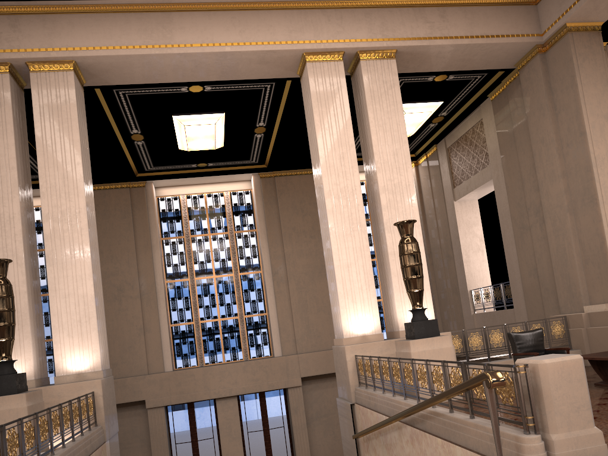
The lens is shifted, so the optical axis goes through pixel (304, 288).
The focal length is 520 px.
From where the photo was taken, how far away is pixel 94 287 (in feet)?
28.2

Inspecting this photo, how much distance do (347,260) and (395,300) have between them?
1.12m

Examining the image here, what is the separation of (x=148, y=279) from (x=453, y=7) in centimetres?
1045

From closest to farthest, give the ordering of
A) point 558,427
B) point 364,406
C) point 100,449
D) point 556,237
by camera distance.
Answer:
point 558,427
point 100,449
point 364,406
point 556,237

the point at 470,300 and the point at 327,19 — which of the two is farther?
the point at 470,300

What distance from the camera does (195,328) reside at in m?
16.0

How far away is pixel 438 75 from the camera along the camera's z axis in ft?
37.8

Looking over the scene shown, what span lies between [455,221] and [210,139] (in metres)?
7.21

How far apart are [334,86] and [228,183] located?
7.54 m

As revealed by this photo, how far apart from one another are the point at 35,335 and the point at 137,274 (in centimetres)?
678

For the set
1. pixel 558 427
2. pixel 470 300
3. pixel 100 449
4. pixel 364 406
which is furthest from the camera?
pixel 470 300

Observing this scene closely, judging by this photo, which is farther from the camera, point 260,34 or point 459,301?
point 459,301

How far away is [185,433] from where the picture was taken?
15.1 m

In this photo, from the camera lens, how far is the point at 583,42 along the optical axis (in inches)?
386

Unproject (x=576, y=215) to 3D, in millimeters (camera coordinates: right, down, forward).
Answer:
(5271, -1395, 10107)

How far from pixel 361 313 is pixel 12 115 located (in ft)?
22.2

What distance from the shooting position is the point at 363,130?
10.1m

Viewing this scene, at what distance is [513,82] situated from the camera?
1154cm

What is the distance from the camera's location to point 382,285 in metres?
10.0

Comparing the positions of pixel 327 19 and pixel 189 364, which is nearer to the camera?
pixel 327 19

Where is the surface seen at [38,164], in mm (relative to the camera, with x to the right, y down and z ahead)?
(-4385, -2049, 8652)

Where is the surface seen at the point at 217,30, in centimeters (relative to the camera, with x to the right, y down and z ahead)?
(-152, -454, 923)

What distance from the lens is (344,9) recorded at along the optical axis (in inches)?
381
